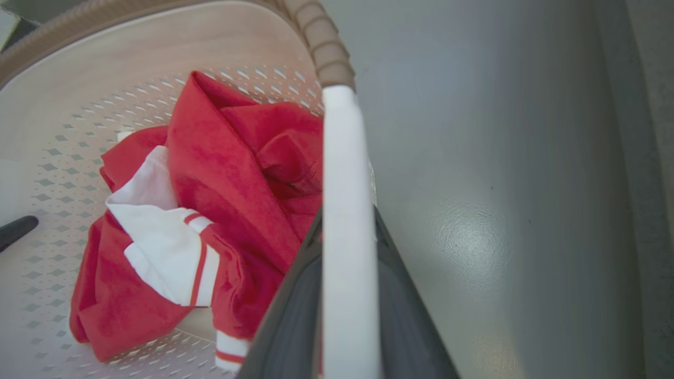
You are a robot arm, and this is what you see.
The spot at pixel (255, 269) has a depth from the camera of 0.134m.
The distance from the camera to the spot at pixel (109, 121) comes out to 0.210m.
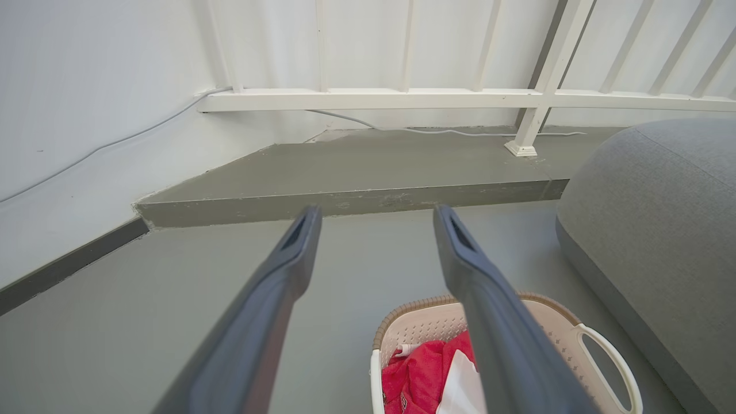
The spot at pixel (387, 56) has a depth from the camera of 0.863m.
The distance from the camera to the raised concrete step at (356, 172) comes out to 0.734m.
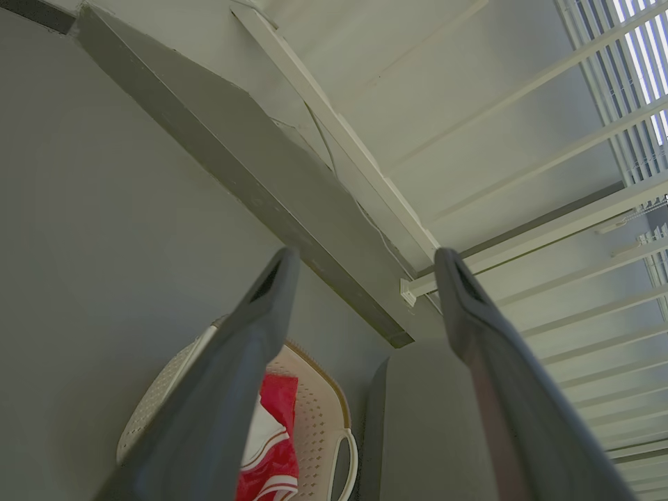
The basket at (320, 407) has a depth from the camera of 0.578m.
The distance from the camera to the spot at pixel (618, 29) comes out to 0.596m.
